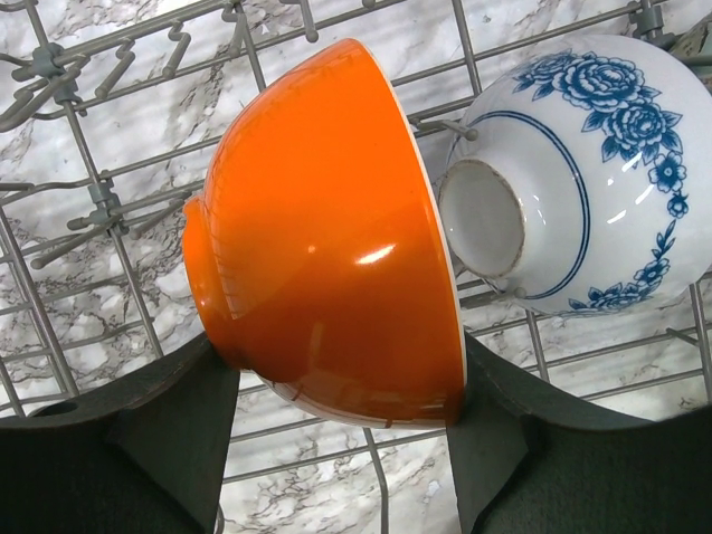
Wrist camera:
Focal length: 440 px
distance camera the blue-patterned white bowl located at [591, 178]
Roughly is fine. Reply in plain English.
14 centimetres or so.

distance camera the orange bowl located at [322, 234]
Roughly is fine. Reply in plain English.
9 centimetres or so.

distance camera the spot at pixel [489, 344]
Roughly is fine. Reply in plain English.
28 centimetres or so.

distance camera the spot at pixel [97, 312]
Roughly is fine. Reply in plain English.
30 centimetres or so.

